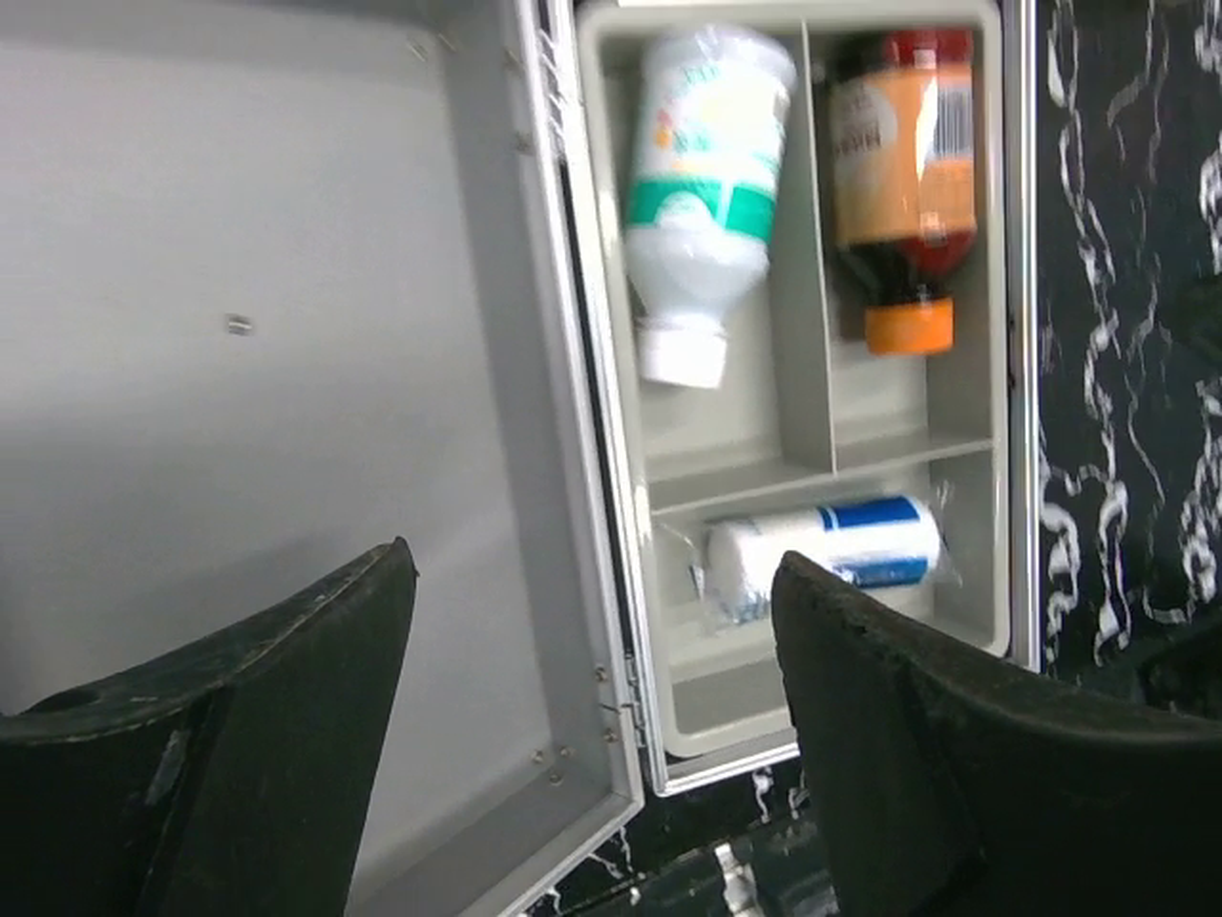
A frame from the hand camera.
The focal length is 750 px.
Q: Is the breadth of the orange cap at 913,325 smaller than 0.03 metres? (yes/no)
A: yes
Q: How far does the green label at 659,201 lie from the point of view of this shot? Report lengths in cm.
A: 21.7 centimetres
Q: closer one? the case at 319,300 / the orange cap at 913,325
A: the case
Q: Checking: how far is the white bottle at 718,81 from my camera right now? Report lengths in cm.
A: 21.0 centimetres
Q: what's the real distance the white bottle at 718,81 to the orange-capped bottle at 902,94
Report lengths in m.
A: 0.063 metres
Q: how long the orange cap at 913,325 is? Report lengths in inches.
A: 1.1 inches
